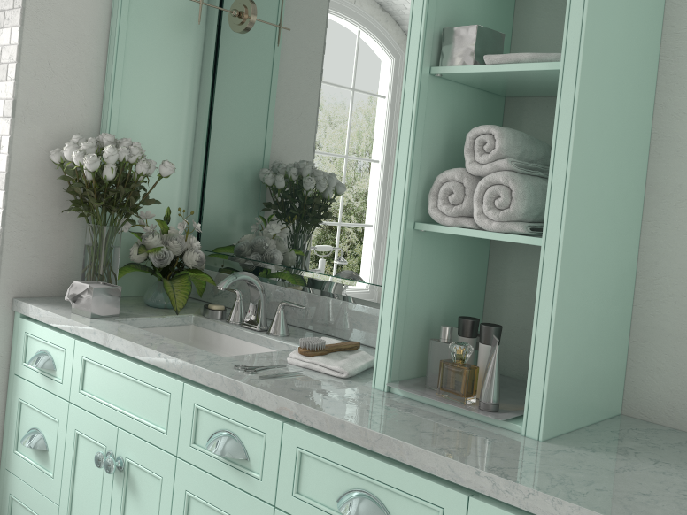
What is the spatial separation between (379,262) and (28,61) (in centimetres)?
148

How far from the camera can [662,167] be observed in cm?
205

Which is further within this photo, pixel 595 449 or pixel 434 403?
pixel 434 403

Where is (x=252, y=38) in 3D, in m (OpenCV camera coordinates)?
(-0.37, -0.89, 3.12)

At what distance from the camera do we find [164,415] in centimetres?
229

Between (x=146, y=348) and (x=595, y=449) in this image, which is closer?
(x=595, y=449)

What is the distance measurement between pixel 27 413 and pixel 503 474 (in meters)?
1.93

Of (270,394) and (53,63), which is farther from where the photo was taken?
(53,63)

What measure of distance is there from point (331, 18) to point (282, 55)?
273 mm

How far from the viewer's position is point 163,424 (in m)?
2.29

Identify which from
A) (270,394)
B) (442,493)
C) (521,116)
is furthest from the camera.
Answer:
(521,116)

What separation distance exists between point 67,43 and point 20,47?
7.3 inches

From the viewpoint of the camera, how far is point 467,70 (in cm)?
198

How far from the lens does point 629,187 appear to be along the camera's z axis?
2.01 meters

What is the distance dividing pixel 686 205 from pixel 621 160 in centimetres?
22

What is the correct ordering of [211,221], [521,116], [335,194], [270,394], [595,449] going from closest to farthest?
[595,449] < [270,394] < [521,116] < [335,194] < [211,221]

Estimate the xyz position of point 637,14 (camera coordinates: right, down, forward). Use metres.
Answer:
(0.73, -0.60, 1.92)

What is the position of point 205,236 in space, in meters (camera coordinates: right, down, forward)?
(-0.58, -0.09, 3.30)

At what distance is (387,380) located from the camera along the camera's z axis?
82.6 inches

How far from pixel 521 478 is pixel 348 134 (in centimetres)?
153

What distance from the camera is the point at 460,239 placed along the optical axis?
227 cm

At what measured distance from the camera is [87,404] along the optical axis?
8.38 feet

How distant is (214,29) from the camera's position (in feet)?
10.7
